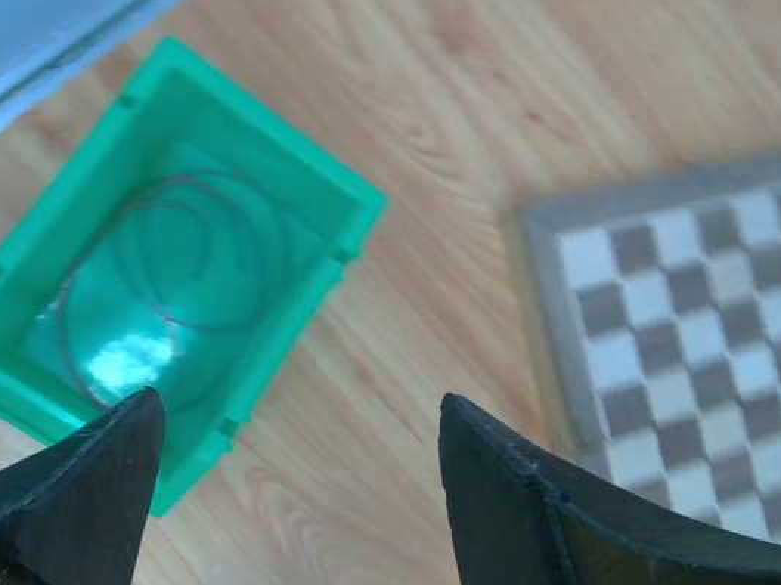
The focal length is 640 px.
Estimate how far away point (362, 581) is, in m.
0.356
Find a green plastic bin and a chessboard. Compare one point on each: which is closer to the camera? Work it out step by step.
Green plastic bin: at (155, 282), depth ≈ 34.0 cm
Chessboard: at (724, 276), depth ≈ 38.3 cm
Comparison: 34.0 < 38.3
Closer to the camera: green plastic bin
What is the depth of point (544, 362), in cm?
37.0
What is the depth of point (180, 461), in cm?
28.4
